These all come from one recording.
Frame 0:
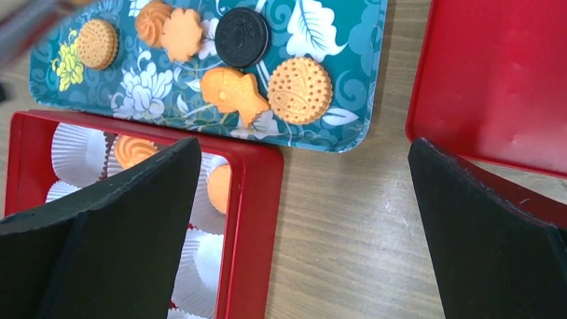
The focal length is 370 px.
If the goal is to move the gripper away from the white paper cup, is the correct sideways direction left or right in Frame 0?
Right
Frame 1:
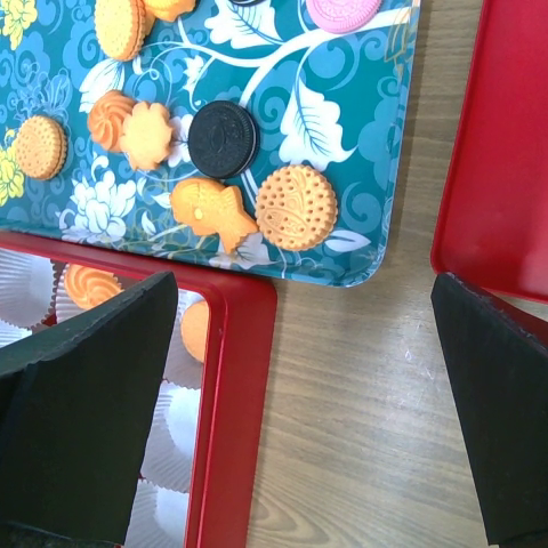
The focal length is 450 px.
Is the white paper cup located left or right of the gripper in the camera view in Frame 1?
Left
